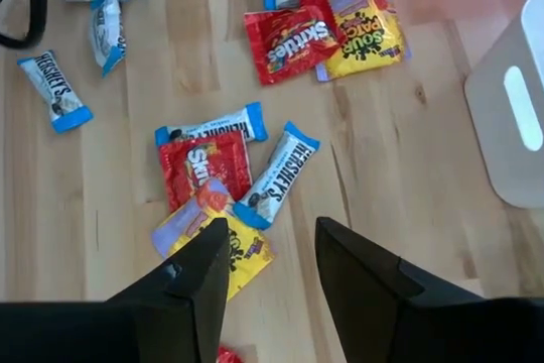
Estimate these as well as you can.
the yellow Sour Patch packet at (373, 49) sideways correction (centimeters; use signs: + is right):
+9.5
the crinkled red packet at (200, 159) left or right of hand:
left
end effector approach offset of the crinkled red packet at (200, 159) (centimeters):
16.1
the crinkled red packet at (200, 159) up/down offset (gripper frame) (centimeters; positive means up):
-2.3
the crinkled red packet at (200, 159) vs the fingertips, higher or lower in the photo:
higher
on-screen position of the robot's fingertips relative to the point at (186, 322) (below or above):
above
